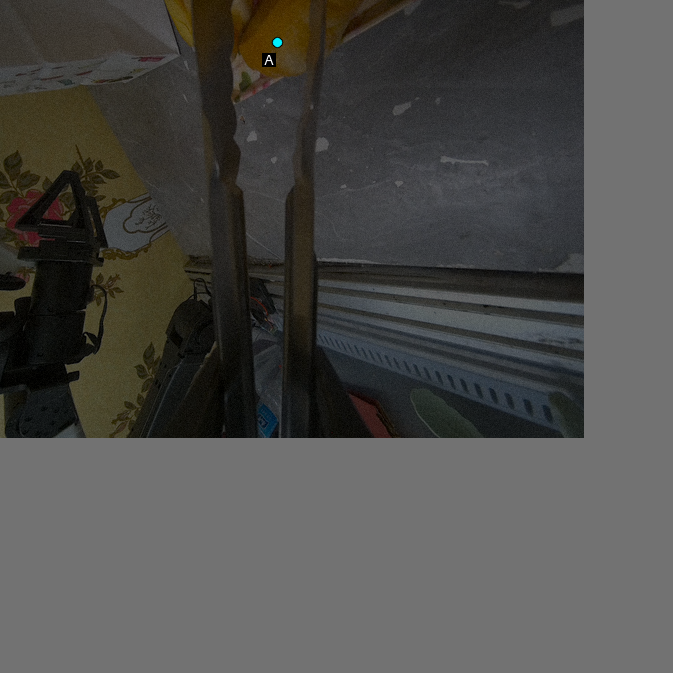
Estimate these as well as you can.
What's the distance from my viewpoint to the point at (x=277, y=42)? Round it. 15 centimeters
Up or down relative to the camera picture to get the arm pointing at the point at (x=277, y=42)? up
